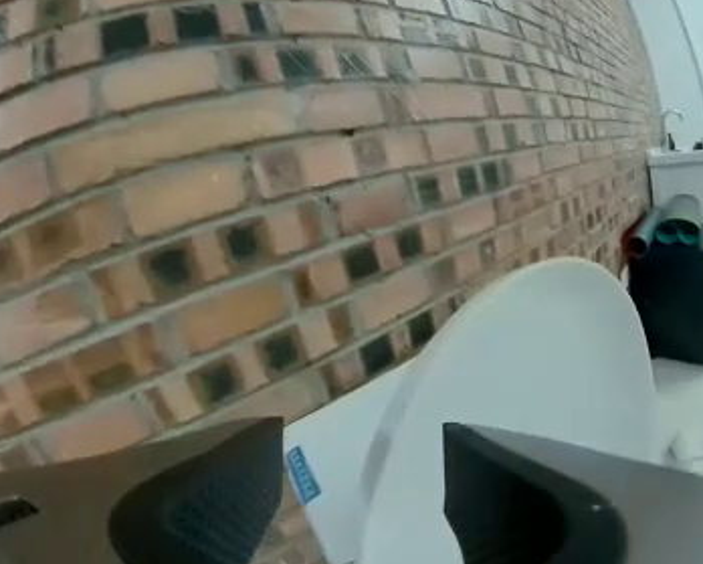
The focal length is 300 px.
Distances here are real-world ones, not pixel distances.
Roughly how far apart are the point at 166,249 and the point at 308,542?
1.422ft

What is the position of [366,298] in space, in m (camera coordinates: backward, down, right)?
(-0.370, 0.020, 0.018)

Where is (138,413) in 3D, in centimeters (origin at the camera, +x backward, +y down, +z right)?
(-25.5, 13.1, -21.1)

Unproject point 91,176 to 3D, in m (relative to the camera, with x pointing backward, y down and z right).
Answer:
(-0.218, -0.093, -0.234)

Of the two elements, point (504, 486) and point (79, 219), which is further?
point (79, 219)

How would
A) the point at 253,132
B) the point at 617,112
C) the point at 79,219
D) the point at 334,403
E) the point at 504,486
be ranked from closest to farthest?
the point at 504,486
the point at 79,219
the point at 253,132
the point at 334,403
the point at 617,112

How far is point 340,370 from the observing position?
362 millimetres

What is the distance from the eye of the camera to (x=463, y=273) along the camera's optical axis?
1.479ft

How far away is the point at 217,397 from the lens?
293mm

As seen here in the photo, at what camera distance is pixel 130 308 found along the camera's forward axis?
247mm

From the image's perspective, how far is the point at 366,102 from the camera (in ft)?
1.123

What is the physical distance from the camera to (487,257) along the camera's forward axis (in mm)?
478

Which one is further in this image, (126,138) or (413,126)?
(413,126)

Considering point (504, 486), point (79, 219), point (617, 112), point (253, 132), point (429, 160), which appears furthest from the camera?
point (617, 112)

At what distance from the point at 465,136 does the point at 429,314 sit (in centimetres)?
28.2

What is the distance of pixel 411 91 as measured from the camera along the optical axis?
372mm

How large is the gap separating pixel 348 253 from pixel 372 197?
7.6 cm

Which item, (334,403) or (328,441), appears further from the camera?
(334,403)

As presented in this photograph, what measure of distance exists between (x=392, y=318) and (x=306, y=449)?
0.191 meters

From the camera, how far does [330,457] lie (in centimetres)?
26.5

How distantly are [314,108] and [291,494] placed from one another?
0.471 meters

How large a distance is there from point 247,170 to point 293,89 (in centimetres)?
10.8

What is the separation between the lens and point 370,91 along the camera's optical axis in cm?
34.3
